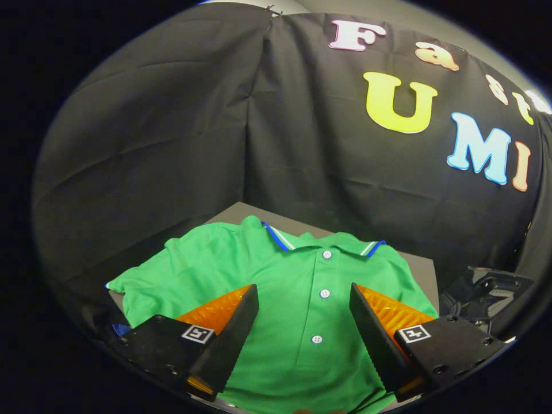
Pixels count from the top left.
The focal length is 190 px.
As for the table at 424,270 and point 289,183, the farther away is point 289,183.
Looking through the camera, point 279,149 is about 75 centimetres away.
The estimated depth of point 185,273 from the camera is 18 centimetres.
